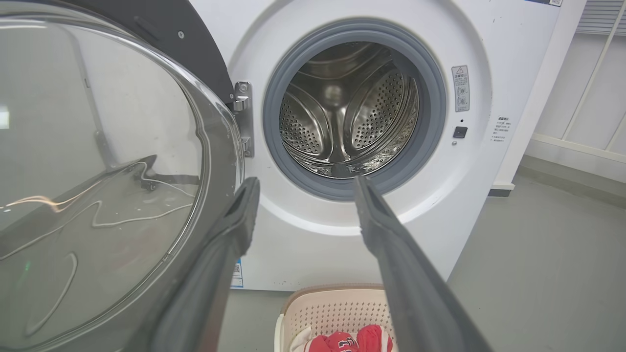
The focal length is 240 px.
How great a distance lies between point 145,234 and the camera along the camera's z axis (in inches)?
10.83

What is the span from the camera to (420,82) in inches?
16.94

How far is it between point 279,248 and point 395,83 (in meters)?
0.577

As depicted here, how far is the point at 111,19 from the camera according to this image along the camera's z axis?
0.674 ft

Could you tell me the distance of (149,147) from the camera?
0.257 m

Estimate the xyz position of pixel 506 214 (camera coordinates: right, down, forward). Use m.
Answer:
(0.884, 0.209, 1.064)

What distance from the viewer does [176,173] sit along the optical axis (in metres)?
0.297

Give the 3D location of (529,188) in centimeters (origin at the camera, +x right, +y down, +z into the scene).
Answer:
(120.6, 11.1, 129.0)

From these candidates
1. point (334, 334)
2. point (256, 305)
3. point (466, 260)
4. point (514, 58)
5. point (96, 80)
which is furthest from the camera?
point (466, 260)

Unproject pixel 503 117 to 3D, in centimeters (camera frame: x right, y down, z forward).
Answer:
(34.9, -9.4, 42.7)

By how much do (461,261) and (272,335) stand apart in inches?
25.78

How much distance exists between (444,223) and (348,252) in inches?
8.85

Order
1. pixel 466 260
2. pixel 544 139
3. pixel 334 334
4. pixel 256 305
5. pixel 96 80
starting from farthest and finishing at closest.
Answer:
pixel 544 139 > pixel 466 260 > pixel 256 305 > pixel 334 334 > pixel 96 80

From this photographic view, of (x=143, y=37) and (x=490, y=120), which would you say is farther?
(x=490, y=120)

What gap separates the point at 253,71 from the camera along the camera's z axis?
41.7 cm

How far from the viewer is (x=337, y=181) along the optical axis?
530 millimetres

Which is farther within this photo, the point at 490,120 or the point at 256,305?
the point at 256,305

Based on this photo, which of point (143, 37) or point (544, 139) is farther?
point (544, 139)

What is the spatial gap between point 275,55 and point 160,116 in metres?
0.226

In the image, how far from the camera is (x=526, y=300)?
675 mm

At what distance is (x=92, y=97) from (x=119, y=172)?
0.243ft

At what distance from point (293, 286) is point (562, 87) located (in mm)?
1787

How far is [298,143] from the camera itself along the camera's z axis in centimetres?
85.5
